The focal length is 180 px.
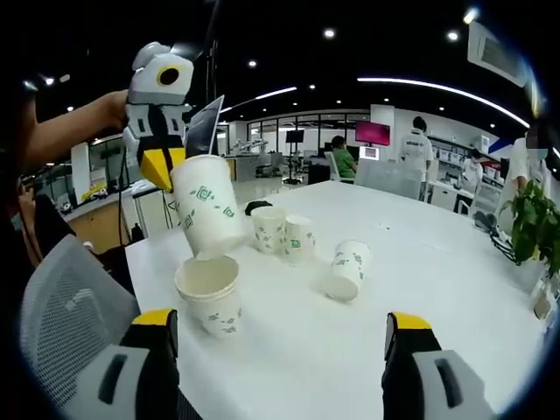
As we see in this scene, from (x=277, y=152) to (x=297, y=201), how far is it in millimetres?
4465

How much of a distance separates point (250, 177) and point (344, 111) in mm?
3409

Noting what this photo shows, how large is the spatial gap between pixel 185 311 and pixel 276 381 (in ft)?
0.548

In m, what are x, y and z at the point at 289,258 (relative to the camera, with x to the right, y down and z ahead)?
(0.016, 0.065, 0.344)

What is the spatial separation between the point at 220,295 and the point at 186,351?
0.107 meters

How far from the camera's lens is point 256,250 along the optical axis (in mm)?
397

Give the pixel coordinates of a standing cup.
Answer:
[210, 293]

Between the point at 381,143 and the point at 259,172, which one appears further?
the point at 259,172

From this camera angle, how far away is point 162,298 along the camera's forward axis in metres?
0.246

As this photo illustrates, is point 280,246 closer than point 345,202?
Yes

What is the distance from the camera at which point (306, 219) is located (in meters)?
0.346

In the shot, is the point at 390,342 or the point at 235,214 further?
the point at 235,214

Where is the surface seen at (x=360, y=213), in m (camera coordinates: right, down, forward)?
(0.289, -0.040, 0.628)

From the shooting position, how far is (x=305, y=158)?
14.991ft

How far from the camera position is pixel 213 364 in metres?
0.158

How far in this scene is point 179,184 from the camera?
0.488ft

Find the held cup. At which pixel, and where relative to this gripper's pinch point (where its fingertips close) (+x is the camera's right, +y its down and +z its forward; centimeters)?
(208, 217), offset (-7.0, -6.1, 1.7)

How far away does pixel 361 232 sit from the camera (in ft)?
1.575

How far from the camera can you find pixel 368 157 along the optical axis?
2623 mm
